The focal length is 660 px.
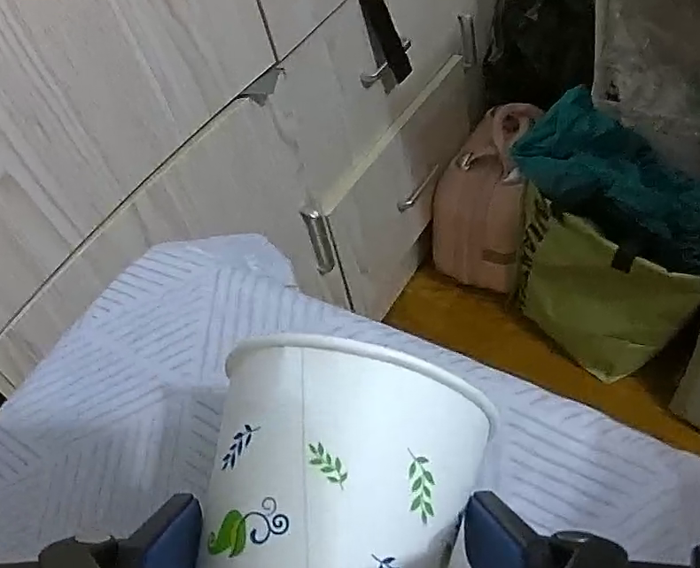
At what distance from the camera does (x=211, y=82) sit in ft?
1.80

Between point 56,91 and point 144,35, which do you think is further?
point 144,35

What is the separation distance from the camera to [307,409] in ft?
0.42

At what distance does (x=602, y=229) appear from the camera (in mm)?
781

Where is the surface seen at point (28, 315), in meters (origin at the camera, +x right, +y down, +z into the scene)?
(-0.247, 0.020, 0.467)

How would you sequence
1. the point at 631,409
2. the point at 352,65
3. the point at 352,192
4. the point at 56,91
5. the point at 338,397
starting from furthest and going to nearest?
1. the point at 631,409
2. the point at 352,192
3. the point at 352,65
4. the point at 56,91
5. the point at 338,397

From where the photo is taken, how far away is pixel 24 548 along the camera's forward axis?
198mm

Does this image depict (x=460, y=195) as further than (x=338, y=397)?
Yes

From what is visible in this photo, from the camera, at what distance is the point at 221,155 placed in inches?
23.31

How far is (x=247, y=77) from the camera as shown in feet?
1.92

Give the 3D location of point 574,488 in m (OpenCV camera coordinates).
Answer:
(0.068, 0.060, 0.184)

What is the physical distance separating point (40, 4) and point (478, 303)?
795 millimetres

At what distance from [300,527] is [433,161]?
884 mm

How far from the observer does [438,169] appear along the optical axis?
0.98 m

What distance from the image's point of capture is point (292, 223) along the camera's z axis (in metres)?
0.72

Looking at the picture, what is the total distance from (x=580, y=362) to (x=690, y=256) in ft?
0.82

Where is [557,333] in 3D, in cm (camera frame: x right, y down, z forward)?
(30.0, 6.8, 92.2)

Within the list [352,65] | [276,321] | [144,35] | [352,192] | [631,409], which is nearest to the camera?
[276,321]

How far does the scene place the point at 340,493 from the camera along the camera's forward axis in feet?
0.40

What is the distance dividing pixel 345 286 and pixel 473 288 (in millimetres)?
271

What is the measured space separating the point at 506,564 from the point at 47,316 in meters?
0.46

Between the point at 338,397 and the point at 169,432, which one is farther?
the point at 169,432

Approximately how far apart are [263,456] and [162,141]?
452 millimetres
